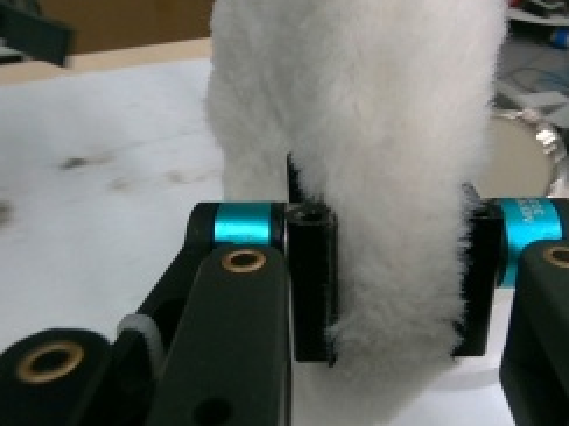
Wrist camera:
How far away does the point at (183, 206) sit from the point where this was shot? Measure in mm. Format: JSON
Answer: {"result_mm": 343}
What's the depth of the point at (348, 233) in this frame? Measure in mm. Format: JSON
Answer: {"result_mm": 91}
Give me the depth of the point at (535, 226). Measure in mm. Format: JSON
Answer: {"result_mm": 84}
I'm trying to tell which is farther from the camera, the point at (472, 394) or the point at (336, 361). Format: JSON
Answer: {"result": "point at (472, 394)"}
